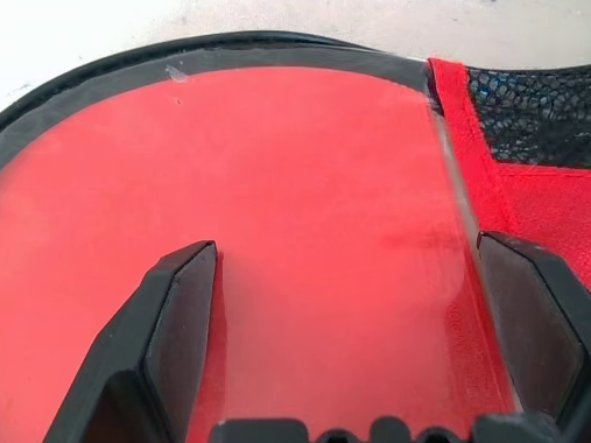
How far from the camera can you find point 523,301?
93 millimetres

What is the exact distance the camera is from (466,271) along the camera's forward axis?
127 mm

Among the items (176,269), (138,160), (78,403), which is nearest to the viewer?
(78,403)

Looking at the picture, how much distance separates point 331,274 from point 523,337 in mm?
53

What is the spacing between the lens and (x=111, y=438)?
7.2cm

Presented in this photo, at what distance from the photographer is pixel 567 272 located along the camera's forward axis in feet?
0.29

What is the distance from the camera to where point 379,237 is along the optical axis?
0.439ft

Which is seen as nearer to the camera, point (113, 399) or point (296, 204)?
point (113, 399)

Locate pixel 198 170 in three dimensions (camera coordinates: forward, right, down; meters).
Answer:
(0.145, -0.030, -0.016)

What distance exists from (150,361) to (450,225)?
9.3 centimetres

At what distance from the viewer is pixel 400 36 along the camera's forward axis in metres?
0.20

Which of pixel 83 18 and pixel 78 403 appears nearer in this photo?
pixel 78 403

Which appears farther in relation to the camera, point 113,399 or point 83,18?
point 83,18

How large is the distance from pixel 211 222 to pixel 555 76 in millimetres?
127

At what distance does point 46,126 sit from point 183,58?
2.05 inches

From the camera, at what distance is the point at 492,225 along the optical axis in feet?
0.42

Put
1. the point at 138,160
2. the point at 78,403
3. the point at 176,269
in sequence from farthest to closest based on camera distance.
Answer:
the point at 138,160 → the point at 176,269 → the point at 78,403

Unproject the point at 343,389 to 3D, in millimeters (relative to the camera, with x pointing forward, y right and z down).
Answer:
(113, 12, 42)

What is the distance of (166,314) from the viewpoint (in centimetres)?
8.9

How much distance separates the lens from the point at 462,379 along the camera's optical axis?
0.11 meters

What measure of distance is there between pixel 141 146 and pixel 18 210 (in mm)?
40

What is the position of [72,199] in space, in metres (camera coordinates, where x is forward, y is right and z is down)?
(0.140, -0.066, -0.006)

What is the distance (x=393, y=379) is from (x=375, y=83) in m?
0.10
